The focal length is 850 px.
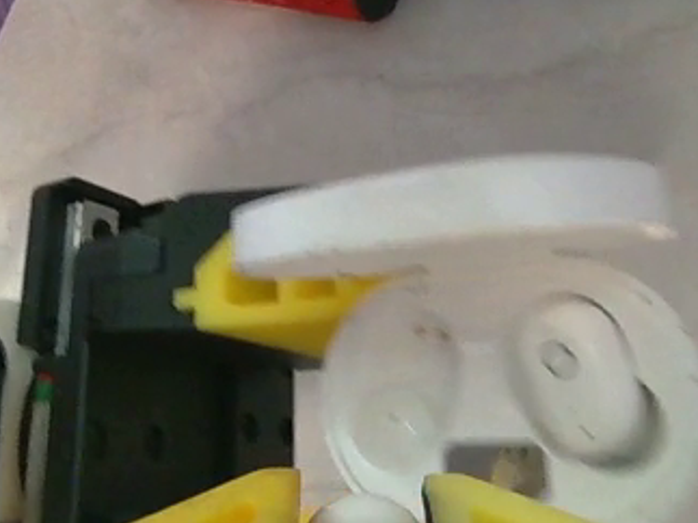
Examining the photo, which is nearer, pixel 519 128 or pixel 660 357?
pixel 660 357

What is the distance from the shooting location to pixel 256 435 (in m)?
0.190

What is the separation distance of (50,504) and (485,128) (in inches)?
10.39

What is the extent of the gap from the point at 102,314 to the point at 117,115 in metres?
0.392

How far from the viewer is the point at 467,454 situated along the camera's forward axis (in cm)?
12.6

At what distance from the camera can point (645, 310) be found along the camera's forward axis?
0.382ft

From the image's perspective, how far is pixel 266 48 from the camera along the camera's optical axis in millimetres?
458

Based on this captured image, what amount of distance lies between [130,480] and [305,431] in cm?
23.1

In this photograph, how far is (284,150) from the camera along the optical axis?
0.435m

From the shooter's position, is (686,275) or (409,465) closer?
(409,465)

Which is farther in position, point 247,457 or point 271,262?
point 247,457

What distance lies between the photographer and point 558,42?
1.170ft

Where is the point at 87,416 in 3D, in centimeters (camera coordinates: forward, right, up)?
(15.4, -4.7, -2.7)

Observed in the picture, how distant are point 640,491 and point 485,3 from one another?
30.8 centimetres

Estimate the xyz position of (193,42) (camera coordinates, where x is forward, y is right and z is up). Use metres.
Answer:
(0.495, -0.092, 0.130)

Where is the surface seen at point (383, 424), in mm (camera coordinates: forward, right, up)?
(134, 5, -25)

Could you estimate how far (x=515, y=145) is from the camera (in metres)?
0.359

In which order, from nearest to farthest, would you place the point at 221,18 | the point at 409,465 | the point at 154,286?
the point at 409,465, the point at 154,286, the point at 221,18

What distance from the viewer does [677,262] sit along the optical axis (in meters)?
0.312

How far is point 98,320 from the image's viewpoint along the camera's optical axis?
0.156 meters

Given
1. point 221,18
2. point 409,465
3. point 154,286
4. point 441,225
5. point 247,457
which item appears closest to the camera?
point 441,225

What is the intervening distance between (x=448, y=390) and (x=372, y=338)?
1.5 cm

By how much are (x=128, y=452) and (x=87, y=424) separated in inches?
0.45
